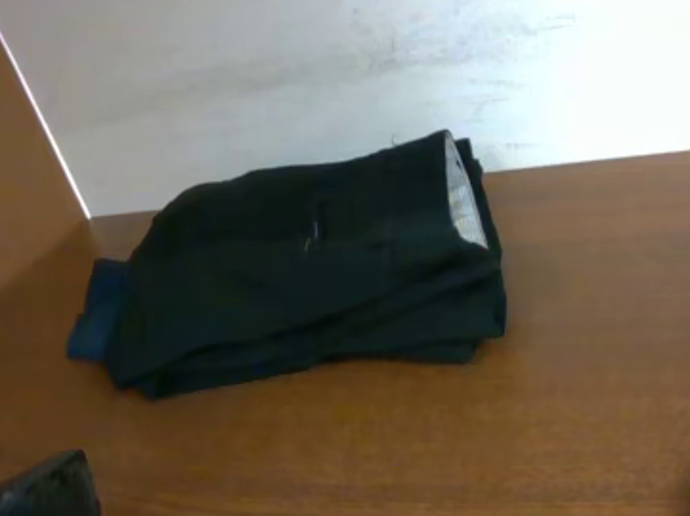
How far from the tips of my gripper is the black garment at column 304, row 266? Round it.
~12 inches
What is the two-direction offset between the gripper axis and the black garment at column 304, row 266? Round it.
left 2 inches, down 4 inches
